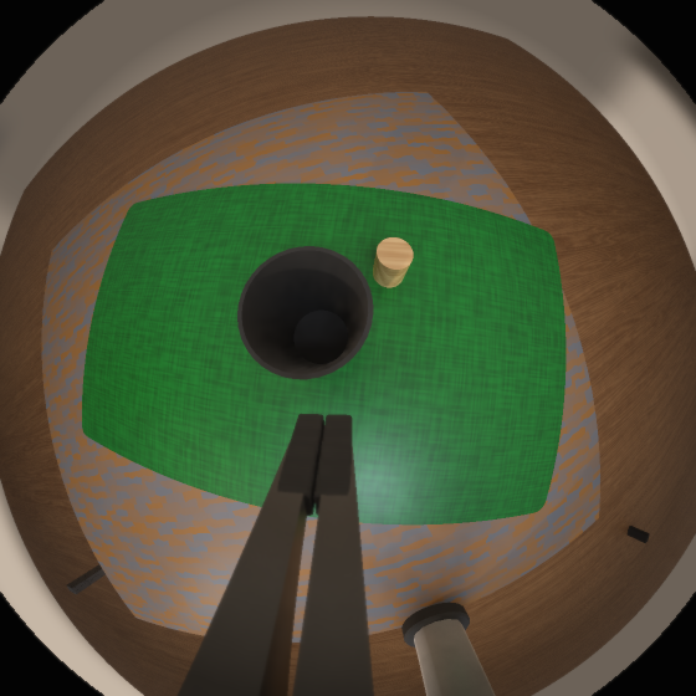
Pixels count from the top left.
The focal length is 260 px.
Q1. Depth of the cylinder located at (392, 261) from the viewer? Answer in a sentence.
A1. The depth is 0.214 m.

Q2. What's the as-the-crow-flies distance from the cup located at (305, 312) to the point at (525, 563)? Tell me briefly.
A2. Looks like 0.429 m.

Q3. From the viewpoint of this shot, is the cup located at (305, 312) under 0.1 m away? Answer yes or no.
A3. No

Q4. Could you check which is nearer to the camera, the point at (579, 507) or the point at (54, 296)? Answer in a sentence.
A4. I'd say the point at (579, 507).

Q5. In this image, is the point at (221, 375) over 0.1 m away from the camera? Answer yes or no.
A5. Yes

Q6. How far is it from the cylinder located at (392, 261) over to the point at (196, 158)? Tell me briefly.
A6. roughly 0.365 m

